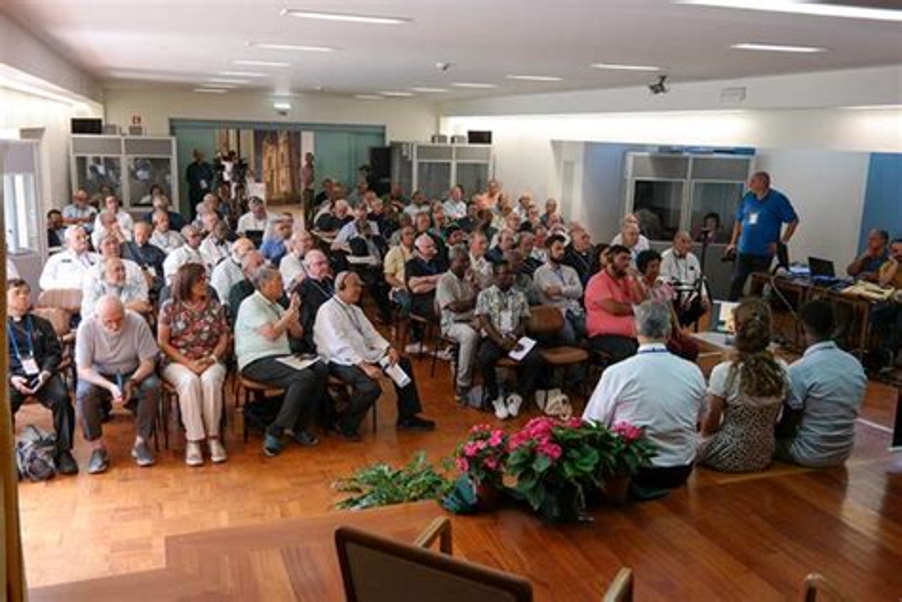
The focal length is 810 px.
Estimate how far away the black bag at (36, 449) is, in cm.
510.9
